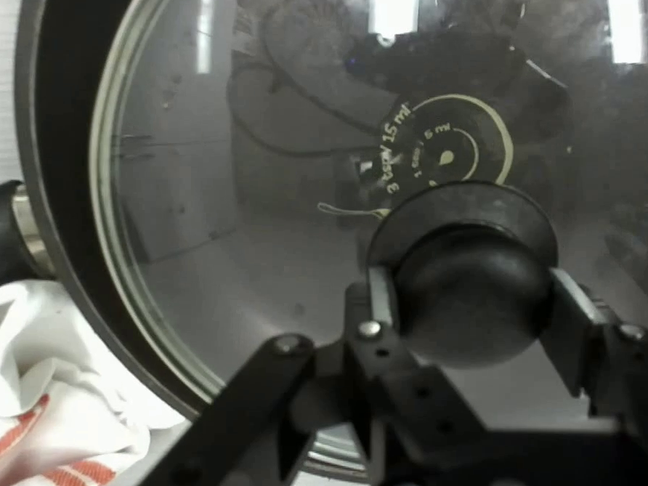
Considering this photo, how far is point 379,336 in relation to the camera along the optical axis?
4.83 inches

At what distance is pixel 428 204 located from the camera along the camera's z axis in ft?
0.530

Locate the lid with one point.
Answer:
[308,272]

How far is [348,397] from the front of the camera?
0.117 m

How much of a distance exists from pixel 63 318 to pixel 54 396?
0.138 ft

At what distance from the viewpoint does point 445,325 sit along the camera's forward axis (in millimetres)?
151

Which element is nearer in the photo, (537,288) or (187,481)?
(187,481)

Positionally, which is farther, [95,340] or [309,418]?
[95,340]

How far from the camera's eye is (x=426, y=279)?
0.488 feet

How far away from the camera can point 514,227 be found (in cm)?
15.7

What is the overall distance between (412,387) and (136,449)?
252 mm

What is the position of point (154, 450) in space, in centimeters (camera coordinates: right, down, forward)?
(-10.9, 13.5, 35.5)

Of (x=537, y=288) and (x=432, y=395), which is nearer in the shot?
(x=432, y=395)

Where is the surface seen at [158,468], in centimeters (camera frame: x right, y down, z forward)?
(-2.6, 3.6, 8.7)

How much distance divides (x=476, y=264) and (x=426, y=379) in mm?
56

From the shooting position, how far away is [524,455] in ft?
0.272

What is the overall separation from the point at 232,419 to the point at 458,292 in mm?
76

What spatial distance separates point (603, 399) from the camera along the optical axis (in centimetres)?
11.5
